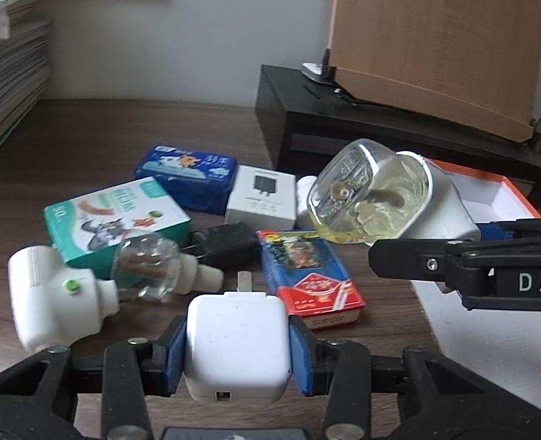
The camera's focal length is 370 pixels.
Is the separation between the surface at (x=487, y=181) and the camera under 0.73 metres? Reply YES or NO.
YES.
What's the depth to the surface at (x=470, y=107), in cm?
About 46.0 centimetres.
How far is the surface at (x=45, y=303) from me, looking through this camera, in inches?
About 6.7 inches.
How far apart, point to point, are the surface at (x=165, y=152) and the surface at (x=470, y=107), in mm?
About 420 millimetres.
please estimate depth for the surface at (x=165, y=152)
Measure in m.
About 0.343 metres.
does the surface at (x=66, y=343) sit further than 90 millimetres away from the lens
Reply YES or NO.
YES.
